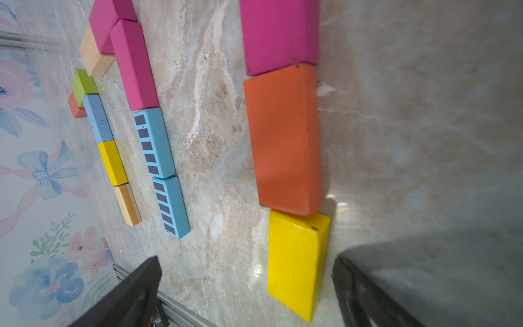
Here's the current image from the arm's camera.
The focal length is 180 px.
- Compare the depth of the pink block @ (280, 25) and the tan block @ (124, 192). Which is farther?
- The tan block is more distant.
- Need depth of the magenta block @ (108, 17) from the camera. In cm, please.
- It's roughly 15.1 centimeters from the lens.
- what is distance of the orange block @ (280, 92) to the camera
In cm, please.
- Somewhere near 7.6 centimeters.
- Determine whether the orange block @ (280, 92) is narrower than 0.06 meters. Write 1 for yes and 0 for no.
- 1
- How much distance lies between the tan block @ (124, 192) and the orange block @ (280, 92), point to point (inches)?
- Somewhere around 11.3 inches.
